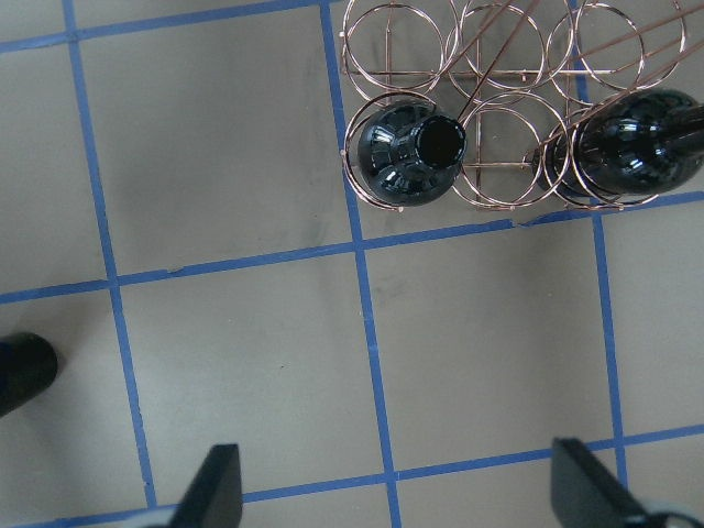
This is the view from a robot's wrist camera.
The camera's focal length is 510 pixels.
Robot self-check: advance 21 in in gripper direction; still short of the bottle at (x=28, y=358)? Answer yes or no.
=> No.
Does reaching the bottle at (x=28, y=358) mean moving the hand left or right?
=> It's left for the bottle at (x=28, y=358).
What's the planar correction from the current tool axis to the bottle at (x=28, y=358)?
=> The gripper should go 12.5 in left and 2.5 in down.
